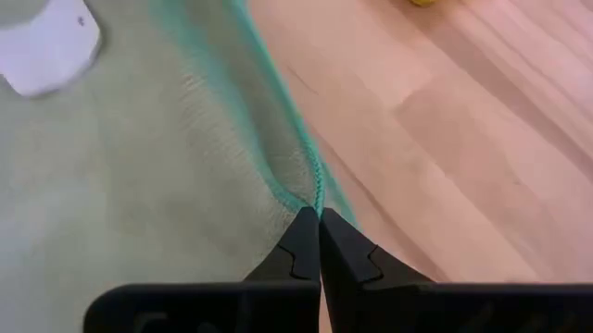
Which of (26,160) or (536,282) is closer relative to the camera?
(26,160)

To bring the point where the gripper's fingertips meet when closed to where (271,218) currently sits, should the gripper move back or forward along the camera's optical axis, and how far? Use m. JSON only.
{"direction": "forward", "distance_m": 0.047}

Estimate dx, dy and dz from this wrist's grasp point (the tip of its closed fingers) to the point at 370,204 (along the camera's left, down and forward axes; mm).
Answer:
(-31, 2, 60)

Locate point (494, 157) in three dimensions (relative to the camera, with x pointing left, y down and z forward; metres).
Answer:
(-0.126, -0.006, 0.190)

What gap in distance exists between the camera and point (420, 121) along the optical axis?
19.0cm

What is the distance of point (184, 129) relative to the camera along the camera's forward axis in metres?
0.17

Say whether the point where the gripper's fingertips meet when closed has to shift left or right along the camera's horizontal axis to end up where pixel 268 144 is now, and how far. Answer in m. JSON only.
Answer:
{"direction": "left", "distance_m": 0.026}

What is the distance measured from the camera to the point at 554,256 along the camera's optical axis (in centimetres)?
17.5

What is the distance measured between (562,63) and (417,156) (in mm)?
150

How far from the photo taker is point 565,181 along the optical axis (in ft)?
0.63

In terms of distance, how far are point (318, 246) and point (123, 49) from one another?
17.1 centimetres

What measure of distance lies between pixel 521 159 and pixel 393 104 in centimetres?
9.0

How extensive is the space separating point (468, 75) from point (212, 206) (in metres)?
0.19

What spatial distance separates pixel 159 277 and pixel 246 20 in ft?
0.52

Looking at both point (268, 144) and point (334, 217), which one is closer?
point (334, 217)

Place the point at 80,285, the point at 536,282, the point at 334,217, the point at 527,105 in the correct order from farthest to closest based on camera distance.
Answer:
the point at 527,105 → the point at 536,282 → the point at 80,285 → the point at 334,217

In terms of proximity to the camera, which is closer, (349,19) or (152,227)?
(152,227)

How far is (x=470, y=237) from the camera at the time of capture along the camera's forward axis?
0.17 metres

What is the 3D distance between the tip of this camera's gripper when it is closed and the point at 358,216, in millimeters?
62

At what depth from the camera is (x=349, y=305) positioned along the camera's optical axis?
6.9cm

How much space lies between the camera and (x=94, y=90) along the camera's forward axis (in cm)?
16.7

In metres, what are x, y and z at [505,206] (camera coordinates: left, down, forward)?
(-0.127, 0.024, 0.180)

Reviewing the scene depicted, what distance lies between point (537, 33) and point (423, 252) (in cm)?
19.9

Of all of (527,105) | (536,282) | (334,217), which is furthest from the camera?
(527,105)

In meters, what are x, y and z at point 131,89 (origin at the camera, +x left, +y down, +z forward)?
(0.093, -0.044, 0.169)

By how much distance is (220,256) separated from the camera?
0.15 metres

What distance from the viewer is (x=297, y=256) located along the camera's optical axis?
0.07 m
